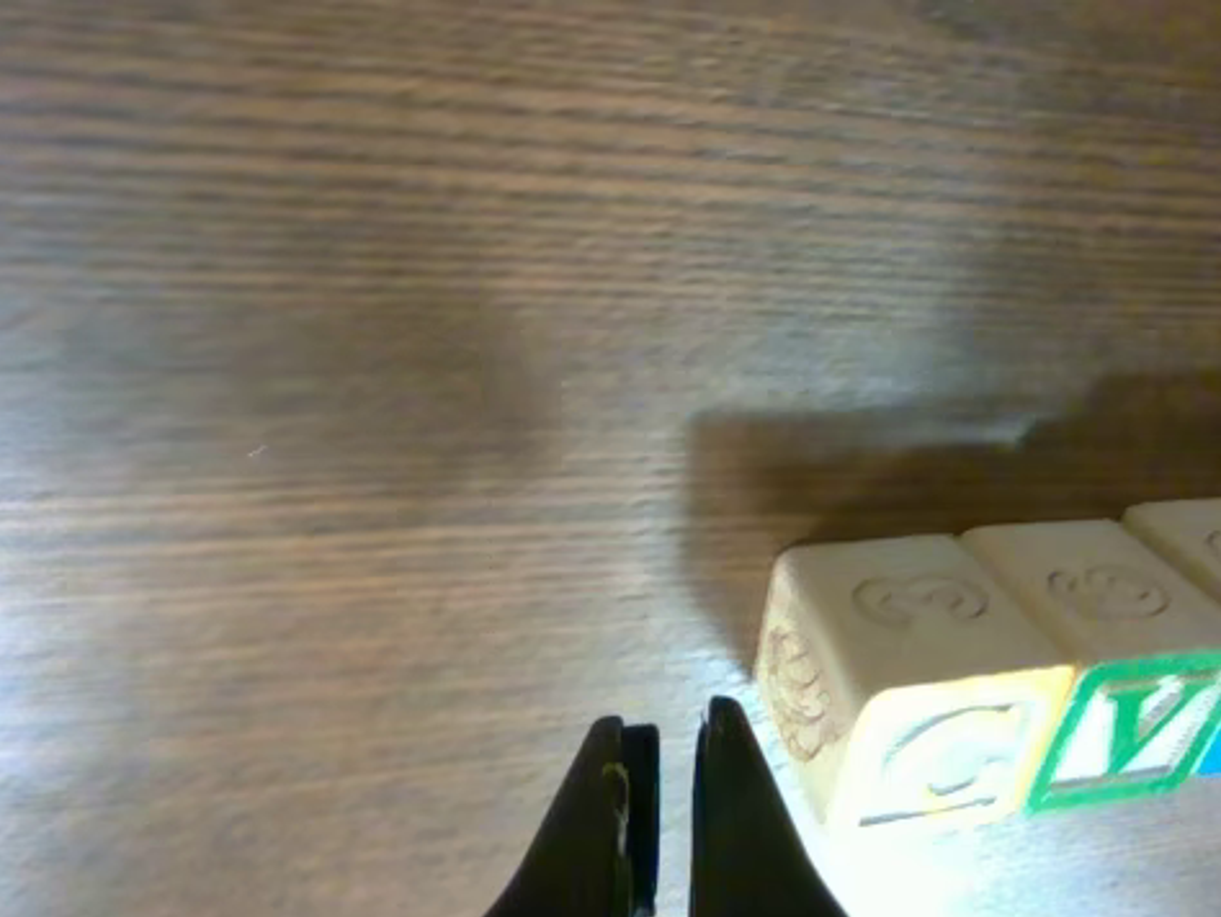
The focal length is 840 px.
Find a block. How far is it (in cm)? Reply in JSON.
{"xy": [915, 681], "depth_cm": 10.2}
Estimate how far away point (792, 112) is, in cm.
9.3
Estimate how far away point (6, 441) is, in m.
0.09
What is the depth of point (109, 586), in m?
0.10
